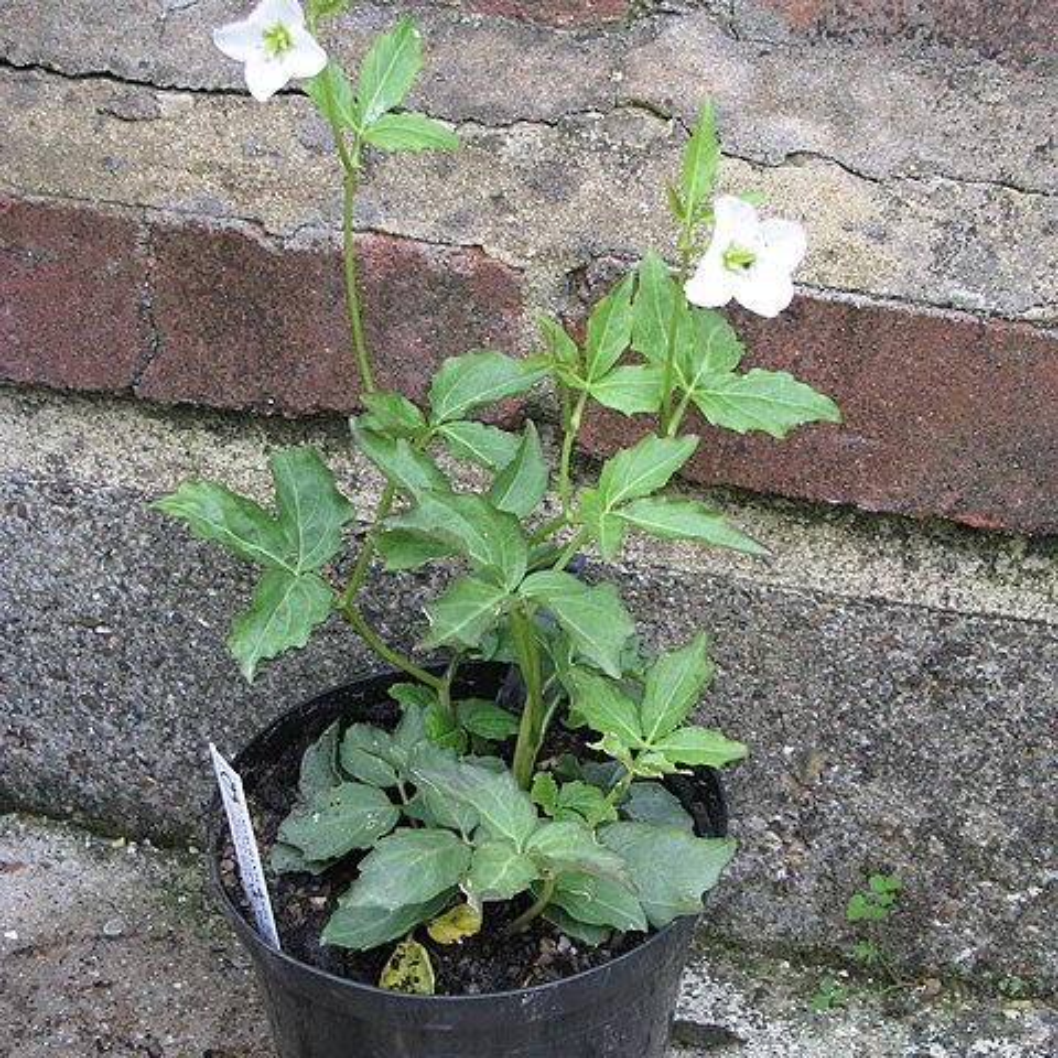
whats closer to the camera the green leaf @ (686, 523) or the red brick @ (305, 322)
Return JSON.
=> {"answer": "green leaf"}
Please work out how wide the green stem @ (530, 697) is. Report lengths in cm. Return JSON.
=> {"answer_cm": 1}
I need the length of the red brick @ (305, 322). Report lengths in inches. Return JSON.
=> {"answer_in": 8}
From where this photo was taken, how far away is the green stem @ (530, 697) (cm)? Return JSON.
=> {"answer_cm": 114}
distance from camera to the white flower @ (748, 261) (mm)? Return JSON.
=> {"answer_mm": 1024}
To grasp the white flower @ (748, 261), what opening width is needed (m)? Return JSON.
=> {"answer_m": 0.05}
